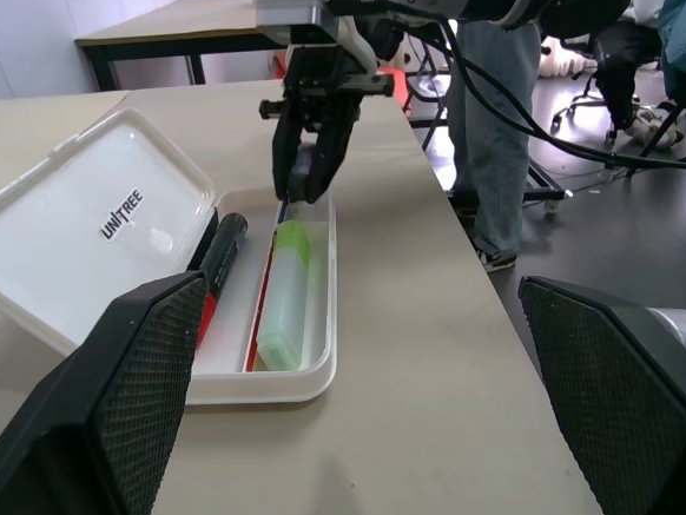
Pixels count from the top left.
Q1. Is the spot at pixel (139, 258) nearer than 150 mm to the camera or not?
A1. Nope.

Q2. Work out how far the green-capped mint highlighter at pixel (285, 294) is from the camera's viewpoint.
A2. 232 mm.

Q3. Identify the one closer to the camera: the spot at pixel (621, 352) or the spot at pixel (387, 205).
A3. The spot at pixel (621, 352).

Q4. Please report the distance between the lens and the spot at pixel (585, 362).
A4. 79 mm.

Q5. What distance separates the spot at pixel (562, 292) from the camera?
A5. 88 mm.

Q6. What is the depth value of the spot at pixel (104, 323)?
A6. 71 mm.

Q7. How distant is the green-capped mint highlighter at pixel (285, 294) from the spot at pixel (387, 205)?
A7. 153 mm.

